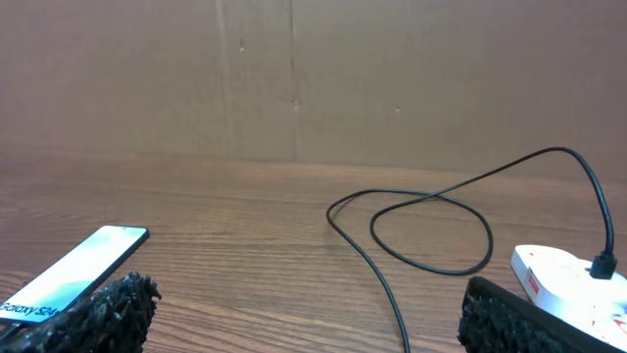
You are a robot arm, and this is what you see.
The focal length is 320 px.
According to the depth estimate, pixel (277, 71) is 589 mm from the camera.
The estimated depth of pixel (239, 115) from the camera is 643 mm.
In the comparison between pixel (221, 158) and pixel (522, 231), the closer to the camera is pixel (522, 231).
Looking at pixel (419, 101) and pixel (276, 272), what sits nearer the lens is pixel (276, 272).
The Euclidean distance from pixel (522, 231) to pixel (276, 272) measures 327 mm.
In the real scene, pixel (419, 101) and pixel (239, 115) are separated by 347 mm, point to point.
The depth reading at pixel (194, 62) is 616 mm.
